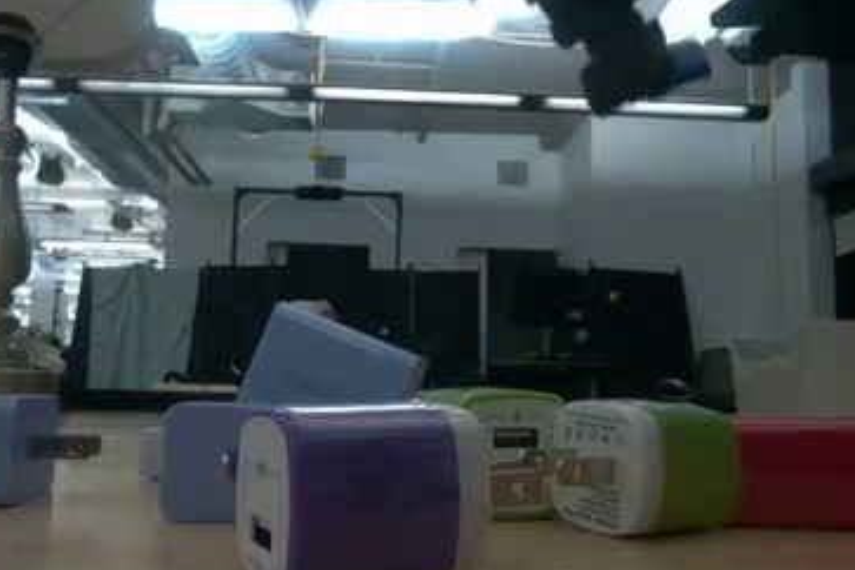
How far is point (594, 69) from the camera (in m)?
0.492
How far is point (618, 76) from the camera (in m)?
0.477
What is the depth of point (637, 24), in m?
0.482
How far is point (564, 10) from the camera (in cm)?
51.1
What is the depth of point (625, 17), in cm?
51.2
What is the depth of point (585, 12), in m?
0.510
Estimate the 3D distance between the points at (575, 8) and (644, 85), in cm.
7.4
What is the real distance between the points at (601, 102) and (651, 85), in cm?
3.1
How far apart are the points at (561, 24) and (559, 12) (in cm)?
1.3
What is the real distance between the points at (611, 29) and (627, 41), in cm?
2.9
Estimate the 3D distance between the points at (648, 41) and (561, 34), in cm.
7.3
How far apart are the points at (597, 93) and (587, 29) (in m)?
0.064
